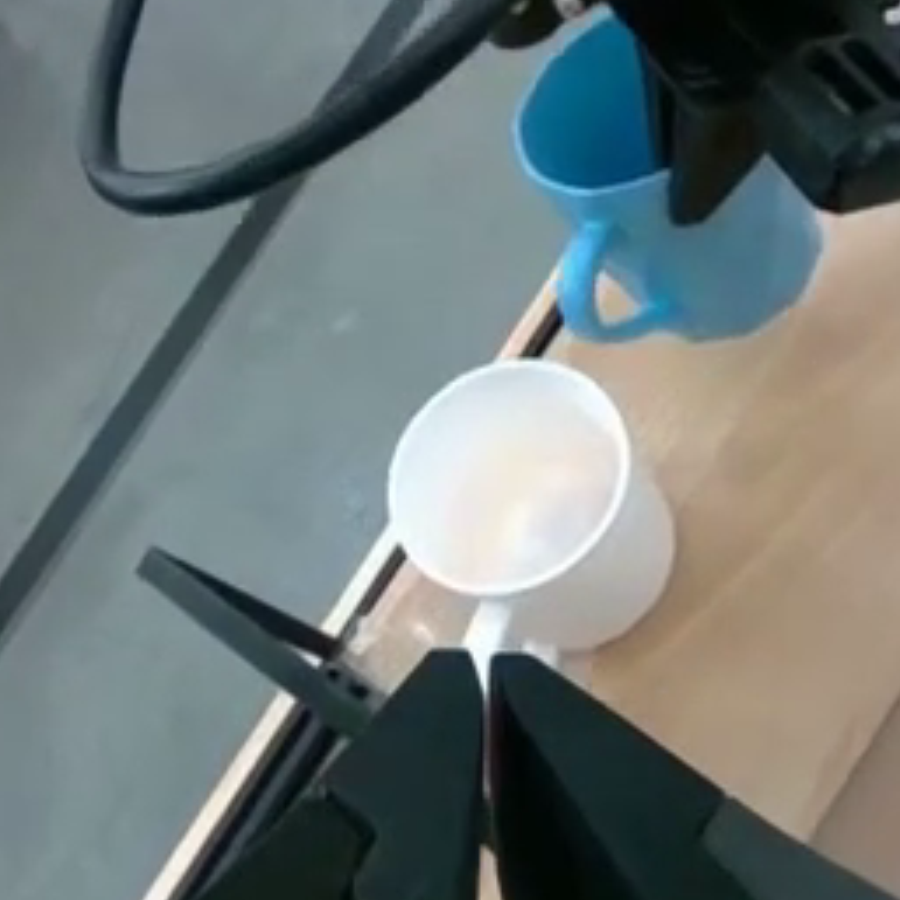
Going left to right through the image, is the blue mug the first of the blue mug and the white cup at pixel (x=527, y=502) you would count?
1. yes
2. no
2
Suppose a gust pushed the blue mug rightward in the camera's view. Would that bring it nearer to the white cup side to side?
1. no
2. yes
1
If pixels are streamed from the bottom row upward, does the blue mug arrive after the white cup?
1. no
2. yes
2
